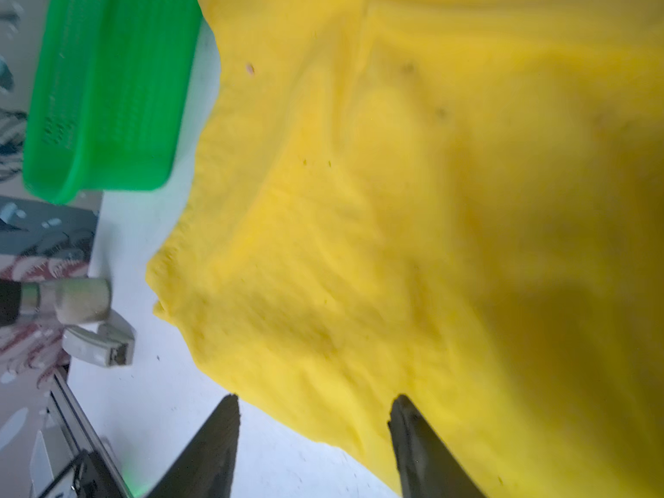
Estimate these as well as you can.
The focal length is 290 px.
Could you tell me how far apart pixel (265, 86) and pixel (48, 156) really are (centimeters)?
Answer: 37.3
How far from the camera would you say pixel (131, 430) is (centimeters)?
Answer: 33.4
Camera distance of pixel (19, 430) (centimeters)?
Answer: 47.5
Tell me if pixel (144, 357) is nearer to the camera than 60 centimetres.
Answer: Yes.
Estimate the true distance between pixel (131, 430) and pixel (144, 357). Measure in centimeters.
Answer: 8.2
Please compare pixel (48, 156) and pixel (236, 17) and say which is nearer to the camera.
Answer: pixel (236, 17)
I want the one farther from the camera, pixel (432, 420) or pixel (265, 86).
Answer: pixel (265, 86)
Distance of pixel (236, 17) relative to pixel (19, 430) (centimeters)?
Answer: 70.3
